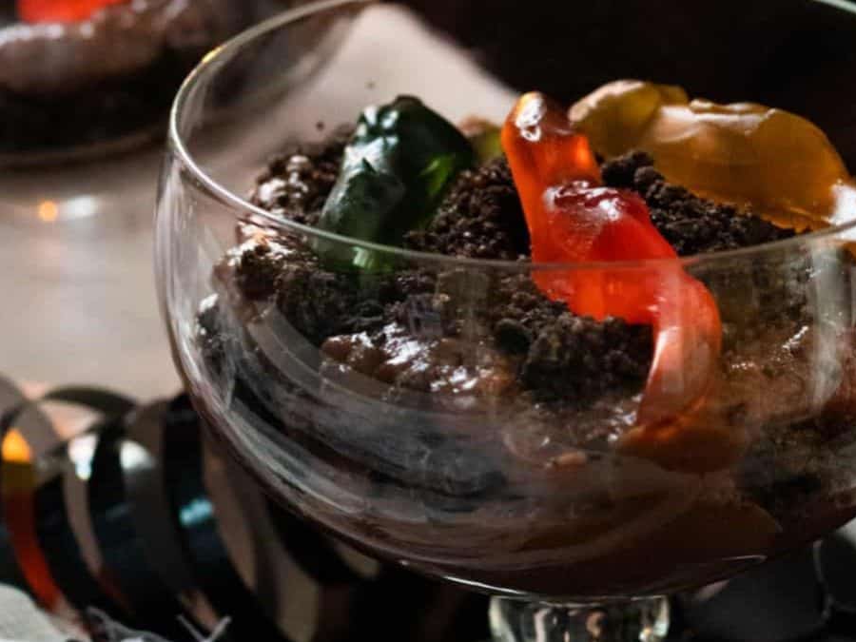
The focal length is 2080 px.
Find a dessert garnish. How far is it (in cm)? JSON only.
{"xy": [612, 237], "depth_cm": 25.9}
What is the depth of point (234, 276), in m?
0.274
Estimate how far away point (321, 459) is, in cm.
26.8
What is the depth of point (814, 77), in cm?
33.6
